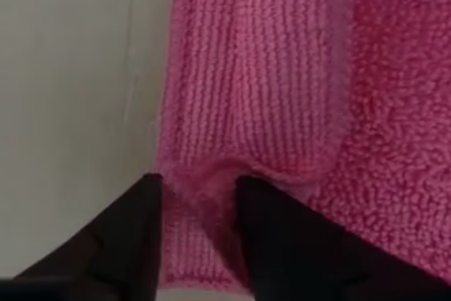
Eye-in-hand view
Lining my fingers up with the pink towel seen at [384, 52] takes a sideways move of 3 centimeters to the right.
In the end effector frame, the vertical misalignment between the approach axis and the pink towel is 4 centimeters up.
